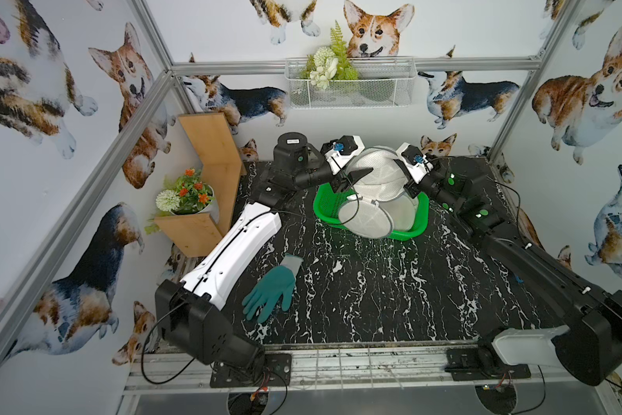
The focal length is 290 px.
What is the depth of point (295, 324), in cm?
82.7
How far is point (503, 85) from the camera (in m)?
1.02
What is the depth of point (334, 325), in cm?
82.7
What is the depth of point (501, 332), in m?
0.68
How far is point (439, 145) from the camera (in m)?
1.25
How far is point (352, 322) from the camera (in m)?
0.83
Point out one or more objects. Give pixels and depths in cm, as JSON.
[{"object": "wooden shelf", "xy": [213, 141], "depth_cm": 105.0}, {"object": "white artificial flowers with fern", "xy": [327, 64], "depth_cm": 80.7}, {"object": "green work glove", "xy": [276, 281], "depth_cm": 91.1}]
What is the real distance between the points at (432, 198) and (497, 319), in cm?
46.6
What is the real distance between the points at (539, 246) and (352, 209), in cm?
70.5
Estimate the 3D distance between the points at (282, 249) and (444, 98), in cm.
79.0
